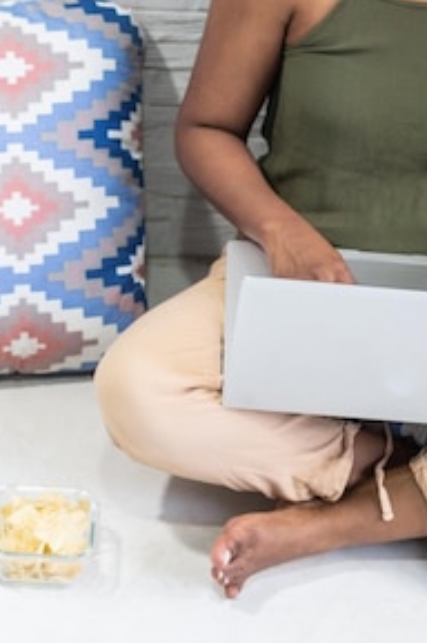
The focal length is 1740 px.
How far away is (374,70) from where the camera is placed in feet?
6.34

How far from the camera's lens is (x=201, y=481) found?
6.67 feet

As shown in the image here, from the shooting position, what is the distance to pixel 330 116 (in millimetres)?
1953

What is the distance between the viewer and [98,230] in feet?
7.11

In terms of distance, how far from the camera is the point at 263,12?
1.94 metres

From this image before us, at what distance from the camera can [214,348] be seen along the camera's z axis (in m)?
1.92

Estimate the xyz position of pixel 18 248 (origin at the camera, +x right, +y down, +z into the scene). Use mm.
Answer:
(-237, -90, 2126)

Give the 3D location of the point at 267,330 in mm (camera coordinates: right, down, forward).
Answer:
(54, 9, 1709)

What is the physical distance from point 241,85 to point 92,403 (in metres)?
0.46

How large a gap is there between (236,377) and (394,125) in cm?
37

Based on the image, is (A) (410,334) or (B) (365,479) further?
(B) (365,479)

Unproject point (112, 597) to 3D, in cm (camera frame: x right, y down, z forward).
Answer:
(-11, 29, 186)

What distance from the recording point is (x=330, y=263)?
72.7 inches

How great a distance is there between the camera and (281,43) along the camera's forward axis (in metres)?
1.98

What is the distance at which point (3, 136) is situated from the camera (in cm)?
211

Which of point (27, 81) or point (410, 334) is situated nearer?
point (410, 334)

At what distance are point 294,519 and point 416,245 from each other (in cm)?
35

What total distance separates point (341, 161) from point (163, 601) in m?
0.53

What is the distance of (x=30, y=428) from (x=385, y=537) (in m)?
0.46

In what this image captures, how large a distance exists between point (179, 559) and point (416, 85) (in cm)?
59
